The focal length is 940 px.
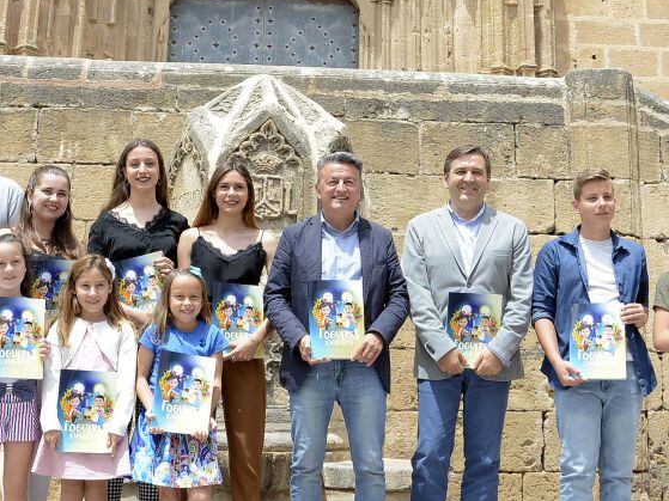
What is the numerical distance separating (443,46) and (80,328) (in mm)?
7724

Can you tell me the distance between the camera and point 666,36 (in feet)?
35.8

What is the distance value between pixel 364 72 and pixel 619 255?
9.06ft

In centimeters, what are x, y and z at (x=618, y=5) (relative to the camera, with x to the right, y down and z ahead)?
(334, -289, 1093)

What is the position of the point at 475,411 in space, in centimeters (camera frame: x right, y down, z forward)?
(61, 69, 411)

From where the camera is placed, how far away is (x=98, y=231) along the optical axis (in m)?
4.34

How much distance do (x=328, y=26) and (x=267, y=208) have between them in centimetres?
694

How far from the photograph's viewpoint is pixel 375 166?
21.0 ft

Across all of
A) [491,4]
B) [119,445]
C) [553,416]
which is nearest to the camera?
[119,445]

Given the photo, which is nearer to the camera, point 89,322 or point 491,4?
point 89,322

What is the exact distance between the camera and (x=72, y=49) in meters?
10.5

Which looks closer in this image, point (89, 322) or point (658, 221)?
point (89, 322)

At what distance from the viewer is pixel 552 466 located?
6.16 metres

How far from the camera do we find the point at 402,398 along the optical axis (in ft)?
20.4

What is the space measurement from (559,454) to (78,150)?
149 inches

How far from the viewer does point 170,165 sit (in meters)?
5.81

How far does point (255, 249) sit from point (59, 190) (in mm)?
937

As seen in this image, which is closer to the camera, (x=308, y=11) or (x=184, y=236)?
(x=184, y=236)

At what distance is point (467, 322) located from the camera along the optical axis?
13.3ft

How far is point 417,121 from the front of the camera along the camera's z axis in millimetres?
6434

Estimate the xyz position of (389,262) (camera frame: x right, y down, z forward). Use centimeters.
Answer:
(25, 5, 421)

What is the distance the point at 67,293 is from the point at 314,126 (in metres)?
2.00

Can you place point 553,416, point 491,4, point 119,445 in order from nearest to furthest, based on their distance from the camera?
point 119,445 < point 553,416 < point 491,4
